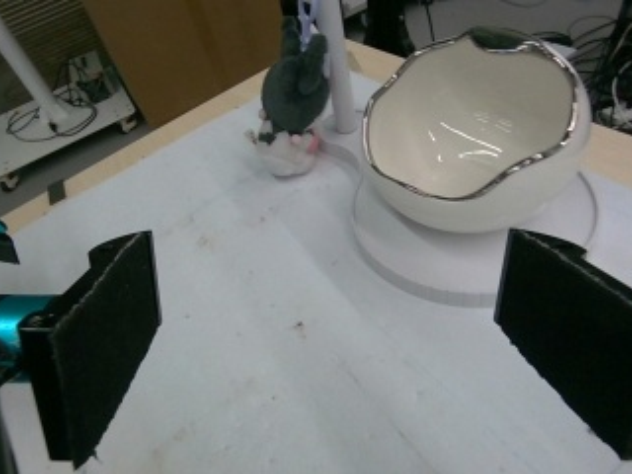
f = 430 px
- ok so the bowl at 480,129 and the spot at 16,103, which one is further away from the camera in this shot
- The spot at 16,103
